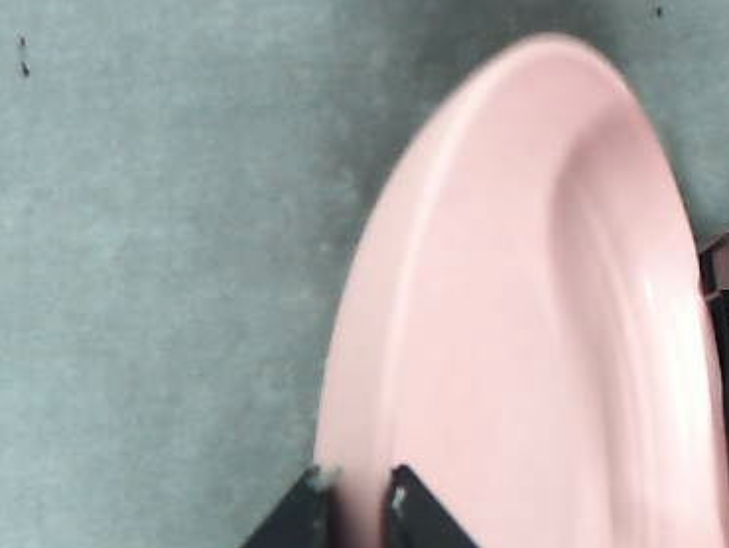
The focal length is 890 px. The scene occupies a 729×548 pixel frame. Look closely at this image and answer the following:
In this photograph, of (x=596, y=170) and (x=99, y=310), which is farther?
(x=99, y=310)

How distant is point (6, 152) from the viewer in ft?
1.105

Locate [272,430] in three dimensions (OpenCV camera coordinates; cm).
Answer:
(-3.2, 5.5, 31.3)

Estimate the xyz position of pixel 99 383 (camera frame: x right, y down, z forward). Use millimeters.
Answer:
(-95, 39, 320)

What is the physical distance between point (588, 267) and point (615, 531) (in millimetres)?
70

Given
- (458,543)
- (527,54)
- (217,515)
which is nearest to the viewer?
(458,543)

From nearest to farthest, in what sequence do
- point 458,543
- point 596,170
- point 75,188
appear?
1. point 458,543
2. point 596,170
3. point 75,188

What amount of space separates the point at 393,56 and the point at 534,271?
15.9 centimetres

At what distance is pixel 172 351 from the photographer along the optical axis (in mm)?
320

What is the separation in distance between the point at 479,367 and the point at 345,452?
63 mm

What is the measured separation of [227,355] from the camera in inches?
12.55

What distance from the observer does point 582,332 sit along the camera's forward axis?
224mm

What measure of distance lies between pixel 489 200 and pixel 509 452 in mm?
53

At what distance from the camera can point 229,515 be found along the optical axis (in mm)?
309

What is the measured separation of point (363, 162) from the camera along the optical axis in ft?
1.077

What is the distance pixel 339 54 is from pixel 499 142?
0.574 feet

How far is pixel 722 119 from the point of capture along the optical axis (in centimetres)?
32.3

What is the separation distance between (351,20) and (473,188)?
18.9 cm

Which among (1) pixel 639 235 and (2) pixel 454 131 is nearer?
(2) pixel 454 131

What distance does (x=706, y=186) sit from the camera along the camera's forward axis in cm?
31.9

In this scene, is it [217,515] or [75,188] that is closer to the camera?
[217,515]

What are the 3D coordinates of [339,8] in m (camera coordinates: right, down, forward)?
(-0.009, -0.100, 0.339)

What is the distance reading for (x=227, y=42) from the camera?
34.0 cm
